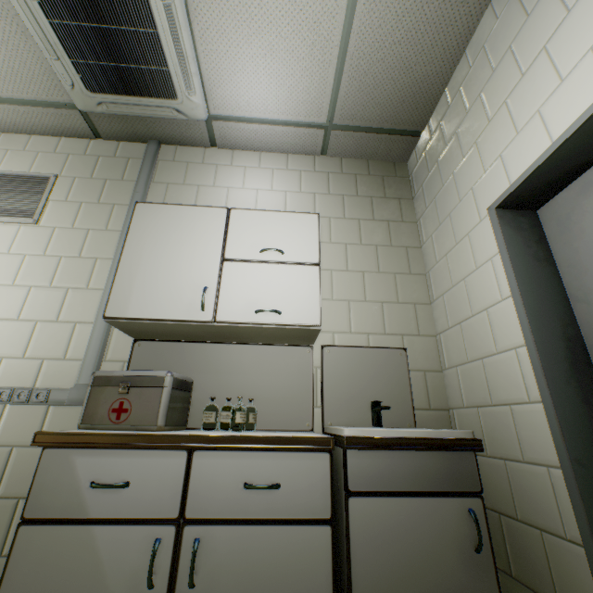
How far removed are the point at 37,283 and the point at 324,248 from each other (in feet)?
6.86

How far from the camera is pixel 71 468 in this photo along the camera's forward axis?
120 centimetres

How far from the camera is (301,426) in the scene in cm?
185

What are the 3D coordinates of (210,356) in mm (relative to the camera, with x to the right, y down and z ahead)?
(-572, 399, 1979)

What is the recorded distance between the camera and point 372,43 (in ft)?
6.34

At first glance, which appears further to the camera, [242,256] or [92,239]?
[92,239]

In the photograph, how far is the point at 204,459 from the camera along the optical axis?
49.1 inches

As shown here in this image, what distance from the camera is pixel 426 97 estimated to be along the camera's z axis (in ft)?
7.38

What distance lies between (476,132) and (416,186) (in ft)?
2.59

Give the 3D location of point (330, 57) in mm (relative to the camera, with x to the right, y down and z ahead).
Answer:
(230, -1620, 2014)

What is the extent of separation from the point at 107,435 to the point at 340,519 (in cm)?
105

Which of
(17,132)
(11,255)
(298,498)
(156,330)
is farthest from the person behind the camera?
(17,132)

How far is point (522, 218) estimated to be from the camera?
5.23 ft

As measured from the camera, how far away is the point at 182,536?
1.14 metres

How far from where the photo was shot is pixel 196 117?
237 cm

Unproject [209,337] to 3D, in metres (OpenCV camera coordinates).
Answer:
(-0.56, 0.27, 1.93)

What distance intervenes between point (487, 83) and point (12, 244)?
3.36m

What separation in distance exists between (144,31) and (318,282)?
189cm

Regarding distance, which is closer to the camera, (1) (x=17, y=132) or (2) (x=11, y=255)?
(2) (x=11, y=255)

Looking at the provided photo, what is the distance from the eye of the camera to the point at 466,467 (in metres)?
1.30

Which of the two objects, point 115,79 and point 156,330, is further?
point 115,79

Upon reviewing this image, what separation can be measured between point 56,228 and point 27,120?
1061mm

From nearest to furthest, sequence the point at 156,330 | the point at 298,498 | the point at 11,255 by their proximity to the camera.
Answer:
1. the point at 298,498
2. the point at 156,330
3. the point at 11,255
